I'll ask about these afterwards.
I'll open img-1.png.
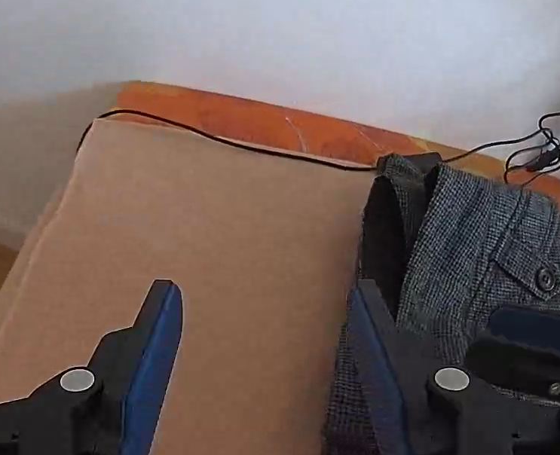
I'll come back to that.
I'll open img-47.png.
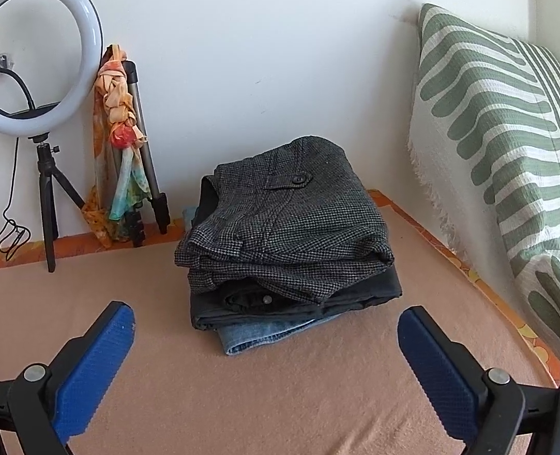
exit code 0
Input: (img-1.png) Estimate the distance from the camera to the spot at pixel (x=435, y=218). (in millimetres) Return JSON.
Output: {"result_mm": 304}
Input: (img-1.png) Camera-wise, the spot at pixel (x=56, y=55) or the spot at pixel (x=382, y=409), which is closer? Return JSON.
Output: {"result": "spot at pixel (x=382, y=409)"}
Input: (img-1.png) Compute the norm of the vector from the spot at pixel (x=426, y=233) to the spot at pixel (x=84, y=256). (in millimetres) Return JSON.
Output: {"result_mm": 226}
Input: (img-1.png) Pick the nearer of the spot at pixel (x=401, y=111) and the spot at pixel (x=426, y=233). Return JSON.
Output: {"result": "spot at pixel (x=426, y=233)"}
